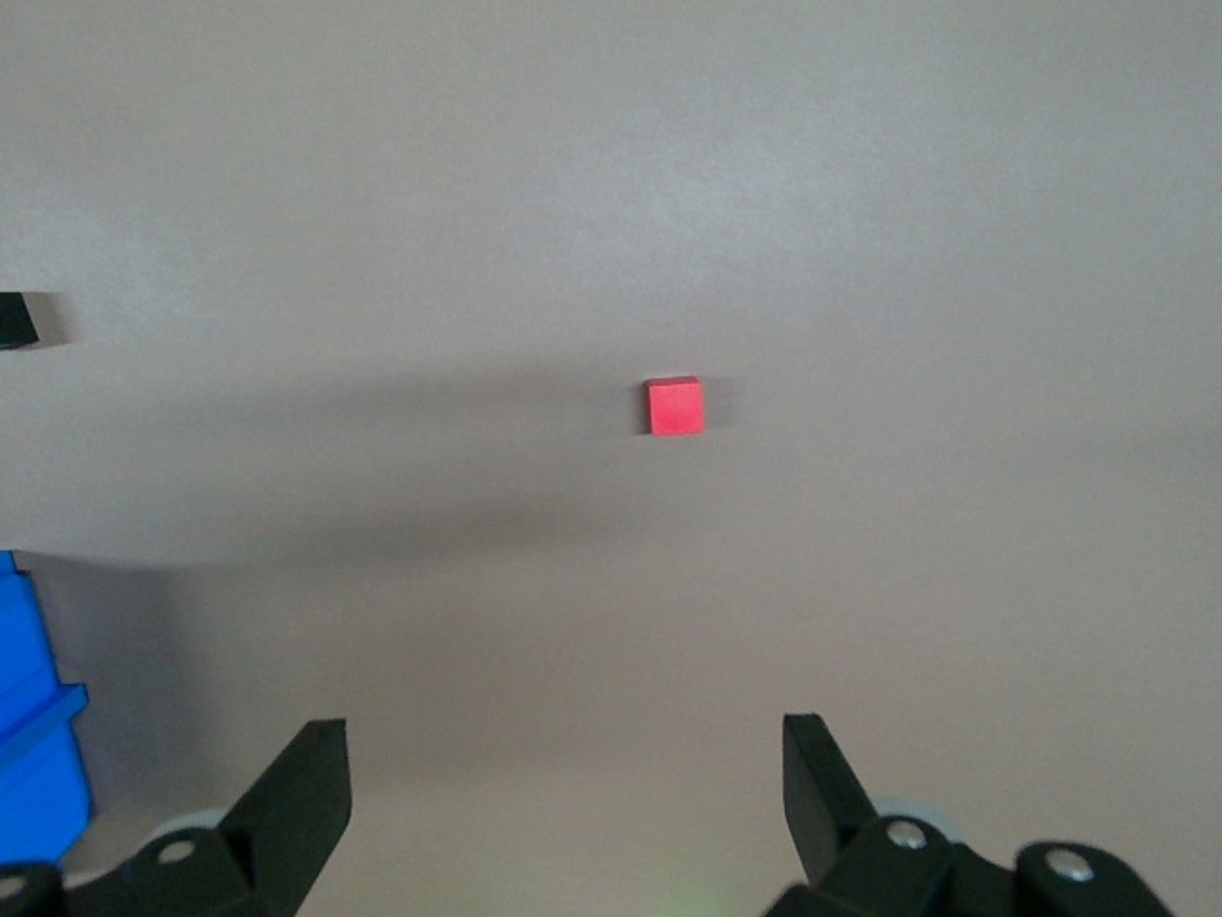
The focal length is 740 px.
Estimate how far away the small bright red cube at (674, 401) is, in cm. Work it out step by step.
Actual span: about 3.8 cm
Edge pixels: (673, 379), (677, 434)
Apparent span = sqrt((677 - 673)^2 + (434 - 379)^2) = 55 px
Distance = focal length * actual span / apparent span = 740 * 3.8 / 55 = 51.1 cm
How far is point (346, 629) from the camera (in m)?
0.578
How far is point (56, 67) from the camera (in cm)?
48.1
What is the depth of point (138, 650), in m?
0.580
